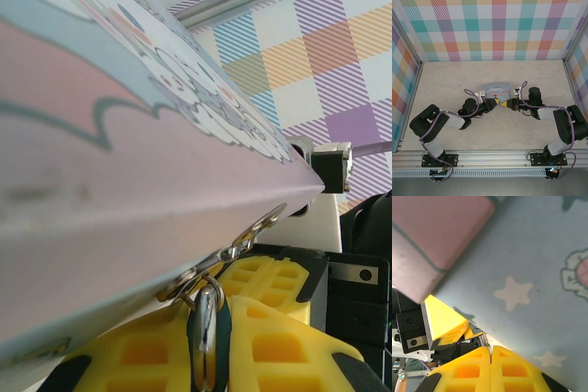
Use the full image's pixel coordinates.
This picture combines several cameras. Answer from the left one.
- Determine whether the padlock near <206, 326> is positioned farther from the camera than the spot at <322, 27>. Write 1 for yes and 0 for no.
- 0
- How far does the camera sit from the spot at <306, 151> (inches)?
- Roughly 6.6 in.
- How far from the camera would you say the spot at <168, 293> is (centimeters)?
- Roughly 7.8 cm.
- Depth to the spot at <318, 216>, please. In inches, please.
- Close to 7.1 in.
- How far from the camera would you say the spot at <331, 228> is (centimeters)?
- It's roughly 17.9 cm from the lens.
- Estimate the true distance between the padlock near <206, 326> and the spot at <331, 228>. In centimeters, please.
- roughly 13.5 cm
